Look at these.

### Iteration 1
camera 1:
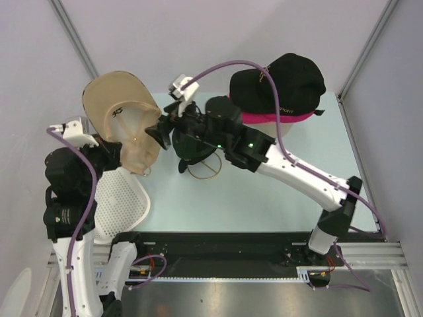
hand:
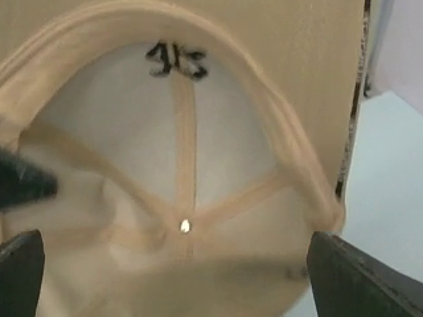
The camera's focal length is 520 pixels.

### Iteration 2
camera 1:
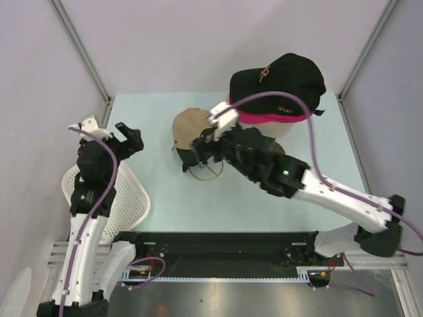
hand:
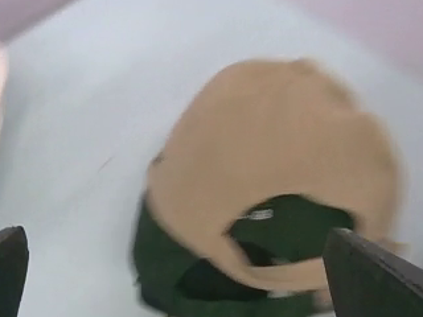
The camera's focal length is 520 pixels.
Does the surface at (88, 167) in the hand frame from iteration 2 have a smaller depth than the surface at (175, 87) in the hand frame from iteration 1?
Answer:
no
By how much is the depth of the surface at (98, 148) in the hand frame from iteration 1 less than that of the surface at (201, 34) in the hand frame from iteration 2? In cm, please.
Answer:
46.4 centimeters
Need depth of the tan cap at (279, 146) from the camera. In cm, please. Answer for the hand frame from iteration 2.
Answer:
32.1 centimeters
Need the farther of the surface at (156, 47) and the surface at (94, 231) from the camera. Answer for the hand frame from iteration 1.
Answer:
the surface at (94, 231)
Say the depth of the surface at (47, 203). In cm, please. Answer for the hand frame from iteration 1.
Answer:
27.2 centimeters
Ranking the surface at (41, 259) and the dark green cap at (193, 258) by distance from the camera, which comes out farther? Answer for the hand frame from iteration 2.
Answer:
the surface at (41, 259)
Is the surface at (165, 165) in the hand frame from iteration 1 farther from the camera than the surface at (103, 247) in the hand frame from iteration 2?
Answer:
no
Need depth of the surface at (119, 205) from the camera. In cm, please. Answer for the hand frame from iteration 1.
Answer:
29.5 centimeters
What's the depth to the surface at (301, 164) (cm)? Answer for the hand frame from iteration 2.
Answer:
31.9 centimeters
